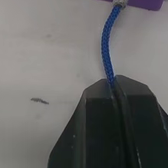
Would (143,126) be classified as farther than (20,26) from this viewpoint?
No

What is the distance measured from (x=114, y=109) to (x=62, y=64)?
3.0cm

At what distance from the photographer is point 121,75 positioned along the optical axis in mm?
98

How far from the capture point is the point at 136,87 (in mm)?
86

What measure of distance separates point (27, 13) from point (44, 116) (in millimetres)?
41

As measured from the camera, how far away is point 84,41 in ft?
0.343

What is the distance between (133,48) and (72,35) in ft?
0.072

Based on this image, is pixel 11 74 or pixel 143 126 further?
pixel 11 74

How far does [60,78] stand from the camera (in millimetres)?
99

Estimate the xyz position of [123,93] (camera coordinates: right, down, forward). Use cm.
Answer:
(1.1, 0.2, 8.2)

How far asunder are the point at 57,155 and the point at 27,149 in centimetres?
2.2

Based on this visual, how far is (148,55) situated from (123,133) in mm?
41

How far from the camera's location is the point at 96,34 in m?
0.106

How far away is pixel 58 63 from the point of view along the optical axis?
0.334 ft

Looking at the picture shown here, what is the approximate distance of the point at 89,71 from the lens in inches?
3.92

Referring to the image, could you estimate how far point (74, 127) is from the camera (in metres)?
0.077

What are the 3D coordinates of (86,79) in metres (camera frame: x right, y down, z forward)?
(0.001, -0.002, 0.098)

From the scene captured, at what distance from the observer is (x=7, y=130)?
9.4cm

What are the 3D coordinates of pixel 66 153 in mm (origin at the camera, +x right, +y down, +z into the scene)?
(-4, 15, 70)

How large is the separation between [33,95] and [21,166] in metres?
0.022
